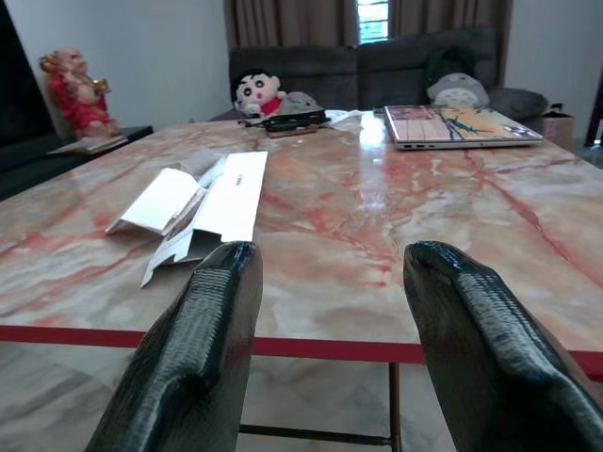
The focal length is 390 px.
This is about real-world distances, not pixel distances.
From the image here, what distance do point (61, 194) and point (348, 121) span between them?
62.6 cm

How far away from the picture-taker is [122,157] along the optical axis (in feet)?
2.703

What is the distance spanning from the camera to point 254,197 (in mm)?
430

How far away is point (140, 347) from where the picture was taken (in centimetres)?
6.2

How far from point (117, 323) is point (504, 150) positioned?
2.000 ft

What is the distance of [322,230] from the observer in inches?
16.30

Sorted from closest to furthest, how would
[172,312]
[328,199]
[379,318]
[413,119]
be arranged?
[172,312] < [379,318] < [328,199] < [413,119]

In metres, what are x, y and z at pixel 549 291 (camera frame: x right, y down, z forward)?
(0.190, 0.052, 0.291)

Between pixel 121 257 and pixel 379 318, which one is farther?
pixel 121 257

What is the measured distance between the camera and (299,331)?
27.4 cm

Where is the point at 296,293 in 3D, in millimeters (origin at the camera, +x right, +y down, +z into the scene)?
(-5, 57, 316)

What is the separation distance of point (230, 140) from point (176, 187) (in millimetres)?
449

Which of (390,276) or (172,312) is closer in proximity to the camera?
(172,312)

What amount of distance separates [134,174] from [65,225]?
0.215 metres

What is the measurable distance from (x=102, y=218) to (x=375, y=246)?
363 mm

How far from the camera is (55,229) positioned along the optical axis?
49.1 cm

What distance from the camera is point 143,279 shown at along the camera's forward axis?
1.151 feet

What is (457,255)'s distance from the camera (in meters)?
0.084

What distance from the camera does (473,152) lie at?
0.631m

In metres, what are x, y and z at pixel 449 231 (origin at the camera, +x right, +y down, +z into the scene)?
(0.151, 0.008, 0.389)

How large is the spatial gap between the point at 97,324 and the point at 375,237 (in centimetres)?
26.0

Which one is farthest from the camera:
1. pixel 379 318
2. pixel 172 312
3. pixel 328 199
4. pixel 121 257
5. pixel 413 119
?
pixel 413 119
